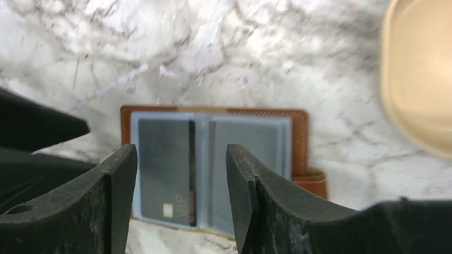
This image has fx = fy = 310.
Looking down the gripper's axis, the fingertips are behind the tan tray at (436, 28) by 6.7 centimetres.
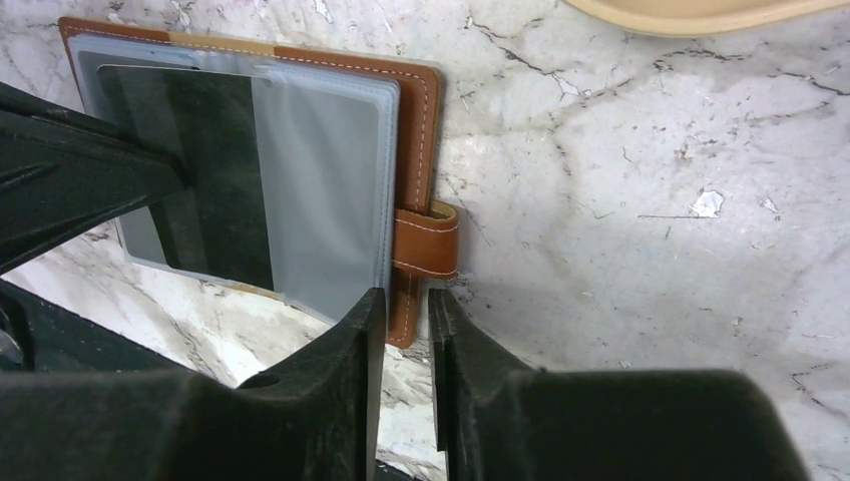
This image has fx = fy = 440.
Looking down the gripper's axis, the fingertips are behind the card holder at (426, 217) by 1.2 centimetres.
